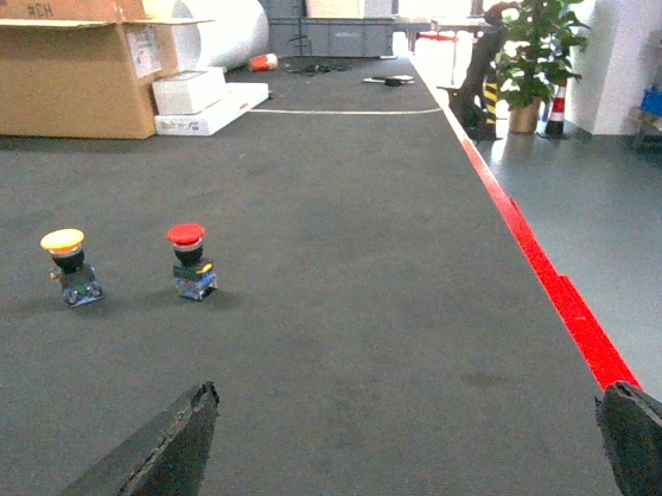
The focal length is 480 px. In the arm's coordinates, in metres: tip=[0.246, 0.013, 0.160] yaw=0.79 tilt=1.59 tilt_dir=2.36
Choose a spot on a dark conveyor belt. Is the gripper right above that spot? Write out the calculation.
Dark conveyor belt: pixel (389, 355)
Where the gripper would land: below the image
Gap right in the image ≈ 0.014 m
Gap up in the image ≈ 0.288 m
Image right, in the arm's axes = (cos(yaw), sin(yaw)) = (cos(0.79), sin(0.79)) = (0.704, 0.710)
Image up, in the arm's axes = (-sin(yaw), cos(yaw)) = (-0.710, 0.704)
Move = gap right × image right + gap up × image up = 0.014 × (0.704, 0.710) + 0.288 × (-0.710, 0.704) = (-0.195, 0.213) m
New position = tip + move = (0.246, 0.013) + (-0.195, 0.213) = (0.051, 0.226) m
Distance to move = √((-0.195)² + 0.213²) = 0.289 m
Lined up (within 0.02 m)? 0.289 ≥ 0.02, so no
